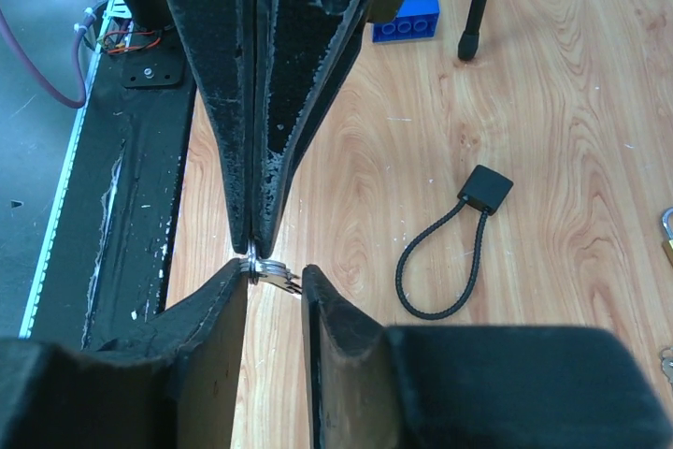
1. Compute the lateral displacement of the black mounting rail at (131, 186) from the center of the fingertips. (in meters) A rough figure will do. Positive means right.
-0.15
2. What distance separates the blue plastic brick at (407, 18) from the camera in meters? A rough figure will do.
0.40
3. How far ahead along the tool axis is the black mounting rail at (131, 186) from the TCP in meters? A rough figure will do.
0.20
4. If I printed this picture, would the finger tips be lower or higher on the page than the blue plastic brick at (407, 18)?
lower
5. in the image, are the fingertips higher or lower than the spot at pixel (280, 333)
higher
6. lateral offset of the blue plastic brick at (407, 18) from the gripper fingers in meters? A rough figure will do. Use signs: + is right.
+0.12
